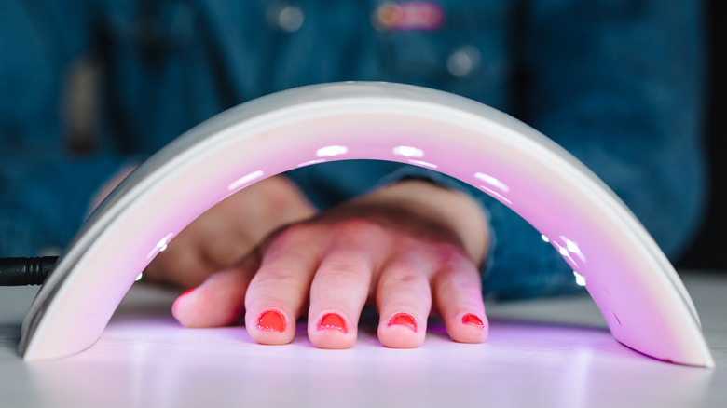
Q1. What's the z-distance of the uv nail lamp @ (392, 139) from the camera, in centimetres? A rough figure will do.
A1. About 29 centimetres.

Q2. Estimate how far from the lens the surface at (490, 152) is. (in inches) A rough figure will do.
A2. About 11 inches.

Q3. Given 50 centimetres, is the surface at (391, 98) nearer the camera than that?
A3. Yes.

